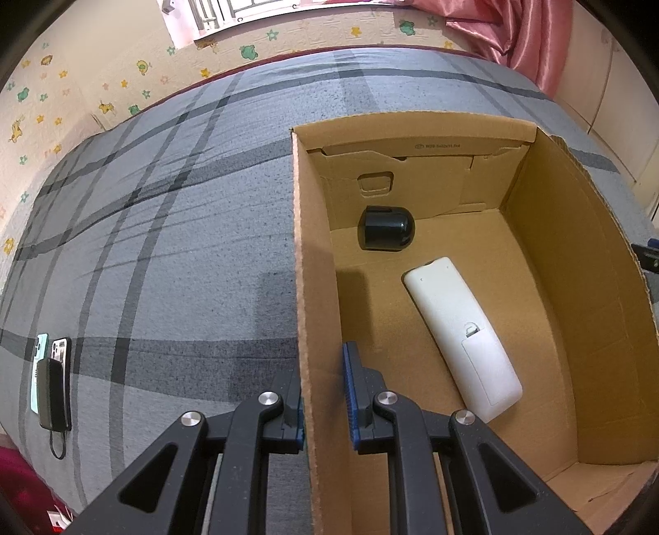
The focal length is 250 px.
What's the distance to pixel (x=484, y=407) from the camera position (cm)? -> From the viewpoint of this photo, pixel (x=484, y=407) is 13.4 centimetres away.
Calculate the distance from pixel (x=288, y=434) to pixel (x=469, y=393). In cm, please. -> The 3D distance between pixel (x=288, y=434) and pixel (x=469, y=393) comes to 13.8 centimetres.
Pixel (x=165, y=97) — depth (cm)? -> In this image, the depth of pixel (x=165, y=97) is roughly 81.6 centimetres.
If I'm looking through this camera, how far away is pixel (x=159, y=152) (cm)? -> The depth of pixel (x=159, y=152) is 40.7 centimetres.
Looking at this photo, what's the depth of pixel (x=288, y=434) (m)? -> Looking through the camera, pixel (x=288, y=434) is about 0.068 metres away.
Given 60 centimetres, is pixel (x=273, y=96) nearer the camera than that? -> yes
